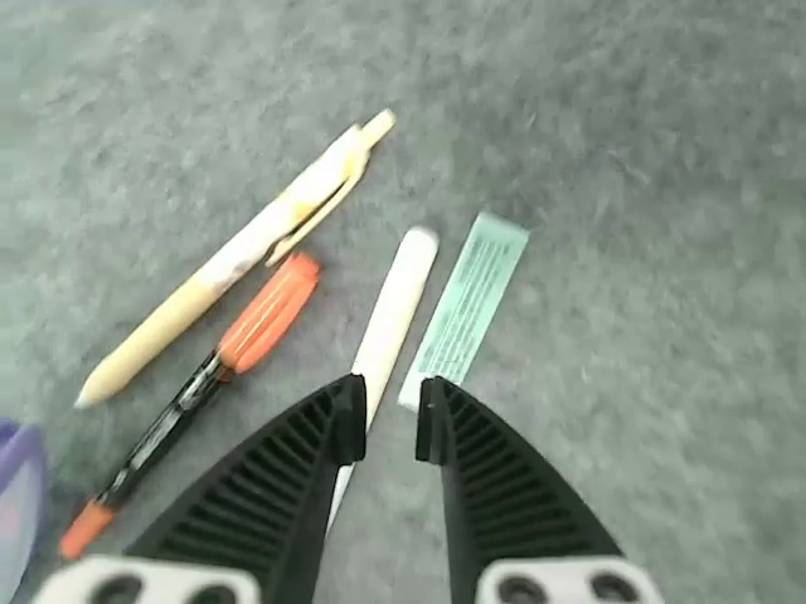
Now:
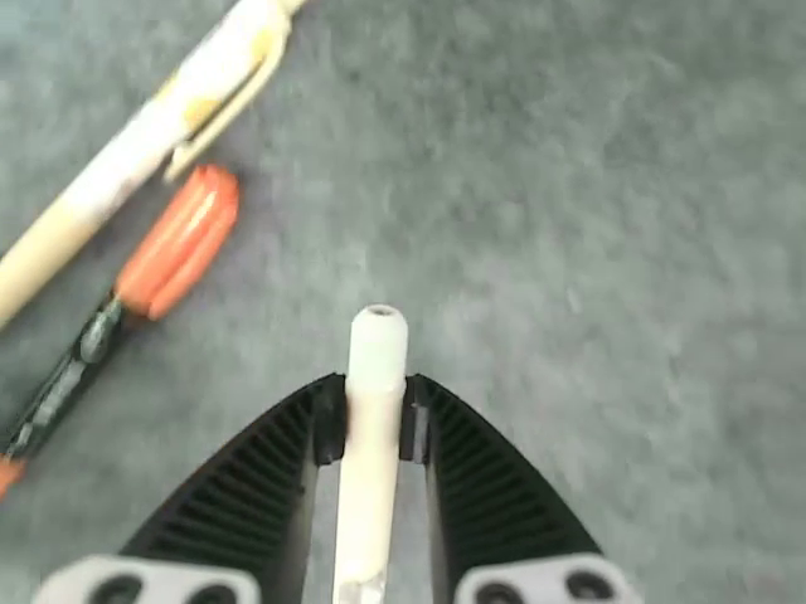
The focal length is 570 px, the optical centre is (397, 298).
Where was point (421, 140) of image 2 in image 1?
[458, 239]
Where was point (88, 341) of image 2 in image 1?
[187, 392]
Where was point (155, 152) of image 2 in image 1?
[264, 244]
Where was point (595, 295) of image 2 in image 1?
[607, 372]
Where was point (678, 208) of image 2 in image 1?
[669, 295]
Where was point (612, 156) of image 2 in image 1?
[608, 253]
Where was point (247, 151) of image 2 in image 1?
[330, 247]
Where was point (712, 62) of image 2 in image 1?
[677, 182]
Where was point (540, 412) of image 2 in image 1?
hidden
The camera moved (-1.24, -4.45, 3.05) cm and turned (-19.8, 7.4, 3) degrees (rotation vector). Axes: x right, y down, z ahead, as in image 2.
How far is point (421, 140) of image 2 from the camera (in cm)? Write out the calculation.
In image 1: (458, 239)
Lens distortion: small
Corrected for the turn = (458, 239) rotated by (19.8, -7.4, -3) degrees = (377, 23)
Disparity in y = 23 - 140 = -117 px
Pixels from centre = 23 - 298 = -275 px
Depth = (focal length * move down - pixels from centre * move ahead) / disparity = (570 * (-4.45) - (-275) * 3.05) / (-117) = (-2536.5 - (-838.75)) / (-117) = -1697.75 / (-117) = 14.5 cm
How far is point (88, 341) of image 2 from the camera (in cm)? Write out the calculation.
In image 1: (187, 392)
Lens distortion: small
Corrected for the turn = (187, 392) rotated by (19.8, -7.4, -3) degrees = (99, 206)
Disparity in y = 206 - 341 = -135 px
Pixels from centre = 206 - 298 = -92 px
Depth = (focal length * move down - pixels from centre * move ahead) / disparity = (570 * (-4.45) - (-92) * 3.05) / (-135) = (-2536.5 - (-280.6)) / (-135) = -2255.9 / (-135) = 16.7 cm
